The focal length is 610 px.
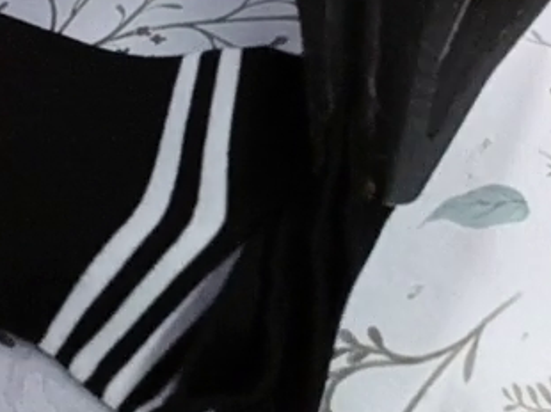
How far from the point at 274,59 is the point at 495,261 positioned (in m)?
0.07

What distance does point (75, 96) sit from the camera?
5.34 inches

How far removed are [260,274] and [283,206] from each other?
0.60 inches

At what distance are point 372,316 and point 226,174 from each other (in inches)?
1.69

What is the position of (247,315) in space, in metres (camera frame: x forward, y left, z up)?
(0.115, 0.005, -0.021)

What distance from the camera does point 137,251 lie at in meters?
0.12

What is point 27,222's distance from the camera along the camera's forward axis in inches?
4.70

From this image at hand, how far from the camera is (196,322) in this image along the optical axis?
115 millimetres

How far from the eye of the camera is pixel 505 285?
135 mm

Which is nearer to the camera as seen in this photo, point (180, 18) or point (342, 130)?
point (342, 130)

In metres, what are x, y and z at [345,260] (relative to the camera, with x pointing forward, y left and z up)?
(0.116, -0.013, -0.010)

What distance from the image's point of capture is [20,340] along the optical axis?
11.2 cm

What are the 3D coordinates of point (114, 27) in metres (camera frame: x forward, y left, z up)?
(0.156, 0.044, 0.048)

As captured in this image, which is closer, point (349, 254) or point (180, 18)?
point (349, 254)

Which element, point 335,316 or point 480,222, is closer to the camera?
point 335,316

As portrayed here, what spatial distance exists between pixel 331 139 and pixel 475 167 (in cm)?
5.7

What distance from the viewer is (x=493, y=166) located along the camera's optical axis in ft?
0.50

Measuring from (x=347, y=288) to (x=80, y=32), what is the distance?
99mm

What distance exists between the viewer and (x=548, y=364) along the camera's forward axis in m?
0.13

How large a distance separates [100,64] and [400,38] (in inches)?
3.14

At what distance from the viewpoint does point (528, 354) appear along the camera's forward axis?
127 millimetres
